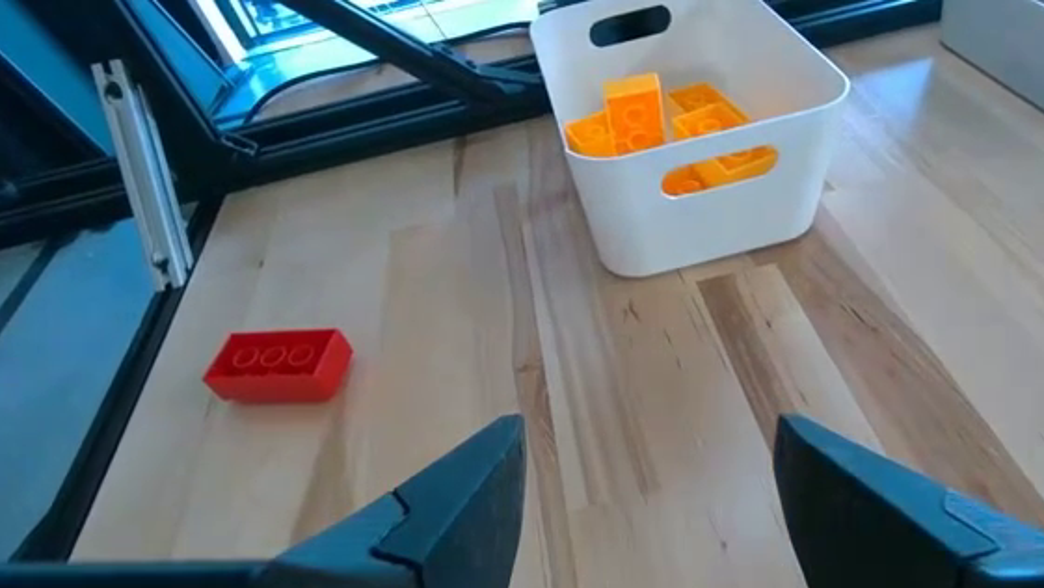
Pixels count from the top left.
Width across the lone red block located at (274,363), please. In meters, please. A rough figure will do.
Probably around 0.04 meters.
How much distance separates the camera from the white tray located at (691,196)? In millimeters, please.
It's 292 millimeters away.
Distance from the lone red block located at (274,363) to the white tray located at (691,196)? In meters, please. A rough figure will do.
Roughly 0.22 meters in a straight line.
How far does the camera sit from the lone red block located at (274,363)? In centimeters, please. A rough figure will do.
30 centimeters from the camera.
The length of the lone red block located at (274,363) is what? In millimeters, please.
Estimated 71 millimeters.
